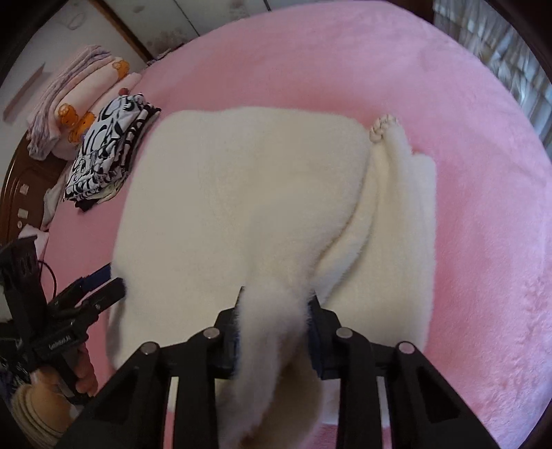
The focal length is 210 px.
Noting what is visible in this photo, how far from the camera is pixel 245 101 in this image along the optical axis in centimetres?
28.2

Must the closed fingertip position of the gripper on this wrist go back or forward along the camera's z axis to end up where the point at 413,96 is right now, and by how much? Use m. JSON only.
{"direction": "forward", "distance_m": 0.057}

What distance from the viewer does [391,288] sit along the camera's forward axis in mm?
121

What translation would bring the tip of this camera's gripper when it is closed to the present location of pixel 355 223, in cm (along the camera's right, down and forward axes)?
(5.1, -4.6, 0.3)

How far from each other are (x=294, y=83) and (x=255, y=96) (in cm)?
6.5

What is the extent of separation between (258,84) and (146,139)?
281mm

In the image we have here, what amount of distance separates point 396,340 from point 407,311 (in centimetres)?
2.0

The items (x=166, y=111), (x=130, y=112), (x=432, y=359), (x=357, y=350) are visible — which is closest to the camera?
(x=357, y=350)

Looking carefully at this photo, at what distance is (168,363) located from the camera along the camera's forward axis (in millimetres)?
63

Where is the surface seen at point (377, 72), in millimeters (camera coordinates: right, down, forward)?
(153, -251, 219)

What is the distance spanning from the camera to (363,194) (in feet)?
0.455

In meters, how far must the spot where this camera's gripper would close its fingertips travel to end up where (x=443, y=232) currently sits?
0.144

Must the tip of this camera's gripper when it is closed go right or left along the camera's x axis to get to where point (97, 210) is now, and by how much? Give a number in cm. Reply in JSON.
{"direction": "left", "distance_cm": 41.8}

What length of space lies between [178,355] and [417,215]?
16.6 centimetres

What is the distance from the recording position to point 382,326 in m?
0.115

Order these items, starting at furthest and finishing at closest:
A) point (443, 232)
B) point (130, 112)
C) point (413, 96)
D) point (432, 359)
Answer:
1. point (130, 112)
2. point (413, 96)
3. point (443, 232)
4. point (432, 359)

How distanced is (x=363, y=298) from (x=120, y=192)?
17.28 inches

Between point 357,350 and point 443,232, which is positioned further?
point 443,232

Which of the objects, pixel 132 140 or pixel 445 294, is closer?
pixel 445 294

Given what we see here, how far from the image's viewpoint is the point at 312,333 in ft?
0.283

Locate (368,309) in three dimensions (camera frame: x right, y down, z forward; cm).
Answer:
(6.0, 4.6, 12.2)

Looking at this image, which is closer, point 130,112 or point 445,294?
point 445,294

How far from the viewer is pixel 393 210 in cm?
13.4

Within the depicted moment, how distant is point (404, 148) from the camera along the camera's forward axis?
5.69 inches

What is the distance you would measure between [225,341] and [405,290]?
114 millimetres

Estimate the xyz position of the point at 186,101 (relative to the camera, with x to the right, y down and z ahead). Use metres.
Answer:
(-0.201, -0.306, 0.370)

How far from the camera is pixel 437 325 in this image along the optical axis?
0.384 ft
